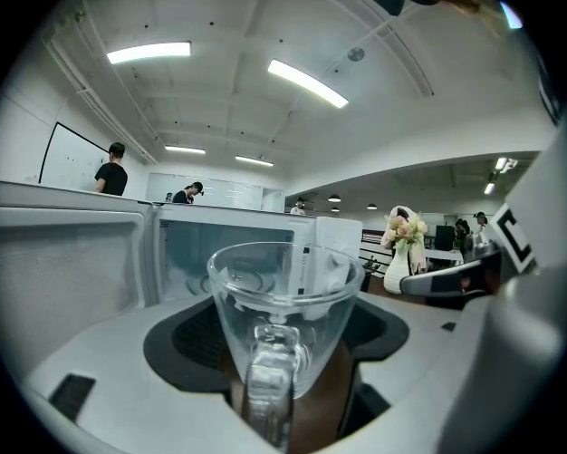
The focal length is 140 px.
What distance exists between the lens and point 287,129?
3.610 m

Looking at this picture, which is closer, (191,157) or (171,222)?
(171,222)

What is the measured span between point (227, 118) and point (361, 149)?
12.078 ft

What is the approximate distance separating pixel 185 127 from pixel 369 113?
17.351ft

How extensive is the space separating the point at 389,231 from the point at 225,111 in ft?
14.243

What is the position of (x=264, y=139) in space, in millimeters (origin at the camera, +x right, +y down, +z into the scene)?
(-682, -3099, 4291)

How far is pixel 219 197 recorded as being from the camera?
481.5 cm

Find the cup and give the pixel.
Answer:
(284,305)

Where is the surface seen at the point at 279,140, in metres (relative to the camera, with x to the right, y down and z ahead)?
(-0.138, -3.004, 4.291)

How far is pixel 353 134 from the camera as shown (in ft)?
9.125

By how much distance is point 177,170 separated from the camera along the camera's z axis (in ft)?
13.385

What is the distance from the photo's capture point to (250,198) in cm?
531.9

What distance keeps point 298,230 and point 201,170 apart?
563.3 cm

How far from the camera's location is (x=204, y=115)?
2.893 m

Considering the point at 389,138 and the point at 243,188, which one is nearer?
the point at 389,138

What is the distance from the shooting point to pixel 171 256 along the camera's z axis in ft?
0.877

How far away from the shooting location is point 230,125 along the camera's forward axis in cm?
348.2

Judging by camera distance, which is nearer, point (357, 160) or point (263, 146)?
point (357, 160)
